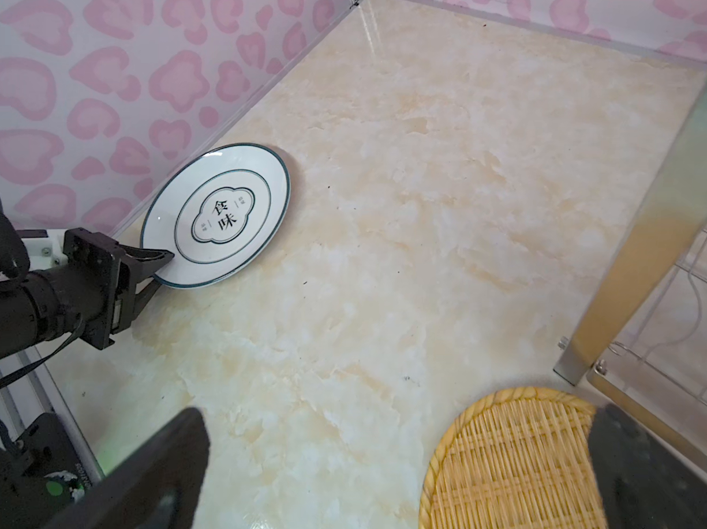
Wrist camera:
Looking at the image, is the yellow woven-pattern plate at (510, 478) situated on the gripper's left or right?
right

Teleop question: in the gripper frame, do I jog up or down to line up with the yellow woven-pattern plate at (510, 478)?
down

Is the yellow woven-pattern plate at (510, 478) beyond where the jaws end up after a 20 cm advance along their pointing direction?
no

